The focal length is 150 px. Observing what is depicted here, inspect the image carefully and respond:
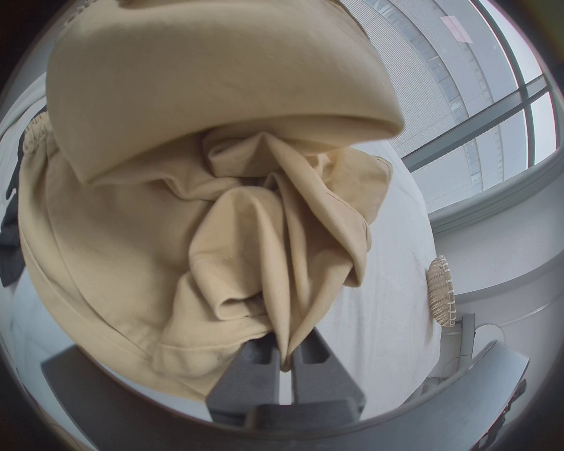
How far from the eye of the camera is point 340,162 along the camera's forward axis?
0.112m

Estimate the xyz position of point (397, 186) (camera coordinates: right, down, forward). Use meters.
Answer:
(0.439, -0.148, 0.475)

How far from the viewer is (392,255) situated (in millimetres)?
268

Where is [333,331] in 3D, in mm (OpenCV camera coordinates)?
(55, 111, 135)

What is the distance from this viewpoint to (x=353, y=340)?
0.478ft

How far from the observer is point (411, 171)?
1.045 m

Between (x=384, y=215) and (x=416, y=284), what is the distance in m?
0.243

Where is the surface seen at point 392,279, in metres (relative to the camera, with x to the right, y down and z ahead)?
(0.216, 0.104, 0.245)

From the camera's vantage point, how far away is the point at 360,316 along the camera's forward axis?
0.164 m

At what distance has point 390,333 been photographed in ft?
0.648

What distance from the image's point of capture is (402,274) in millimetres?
281

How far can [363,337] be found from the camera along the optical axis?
15.7 centimetres

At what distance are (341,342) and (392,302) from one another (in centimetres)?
17.0

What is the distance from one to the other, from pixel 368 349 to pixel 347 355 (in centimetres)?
5.4

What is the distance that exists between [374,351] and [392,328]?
0.080 meters

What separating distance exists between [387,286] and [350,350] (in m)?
0.143

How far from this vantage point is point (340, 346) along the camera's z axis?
13.3cm

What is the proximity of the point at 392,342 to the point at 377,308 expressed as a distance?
0.350 ft
